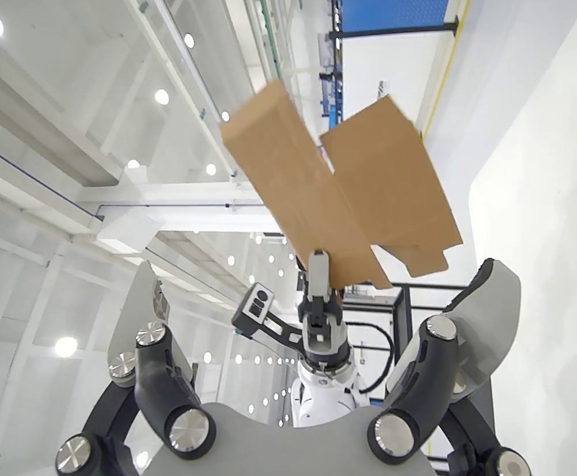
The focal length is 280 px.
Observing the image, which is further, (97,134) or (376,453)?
(97,134)

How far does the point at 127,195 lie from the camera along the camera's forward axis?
352.8cm

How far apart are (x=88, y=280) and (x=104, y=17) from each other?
335.9 centimetres

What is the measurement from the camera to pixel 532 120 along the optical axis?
42.5 cm

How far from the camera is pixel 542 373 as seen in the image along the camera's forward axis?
1.223 feet

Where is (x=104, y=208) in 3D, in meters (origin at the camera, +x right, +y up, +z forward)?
(-2.308, 0.359, 3.517)

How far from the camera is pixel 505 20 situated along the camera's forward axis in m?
1.593

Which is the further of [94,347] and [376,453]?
[94,347]

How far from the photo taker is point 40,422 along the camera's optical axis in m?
2.756

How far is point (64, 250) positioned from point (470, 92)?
4.450m

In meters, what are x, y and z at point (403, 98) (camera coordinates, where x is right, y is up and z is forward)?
(1.320, 1.631, 3.151)

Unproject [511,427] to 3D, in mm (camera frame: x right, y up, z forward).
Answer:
(398, -341, 435)

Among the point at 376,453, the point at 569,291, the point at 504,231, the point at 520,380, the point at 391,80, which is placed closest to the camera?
the point at 376,453

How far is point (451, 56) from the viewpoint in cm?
246.3

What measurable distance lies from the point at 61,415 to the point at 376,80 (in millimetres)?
5105

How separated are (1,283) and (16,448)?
1.621m

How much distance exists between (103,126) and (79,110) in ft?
1.131

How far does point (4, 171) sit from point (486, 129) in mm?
4071

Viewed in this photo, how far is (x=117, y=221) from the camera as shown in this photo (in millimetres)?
3349

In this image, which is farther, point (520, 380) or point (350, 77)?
point (350, 77)

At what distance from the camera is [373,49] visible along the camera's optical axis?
2752 mm

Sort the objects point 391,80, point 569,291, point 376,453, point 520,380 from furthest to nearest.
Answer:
1. point 391,80
2. point 520,380
3. point 569,291
4. point 376,453

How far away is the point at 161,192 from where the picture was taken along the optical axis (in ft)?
11.647
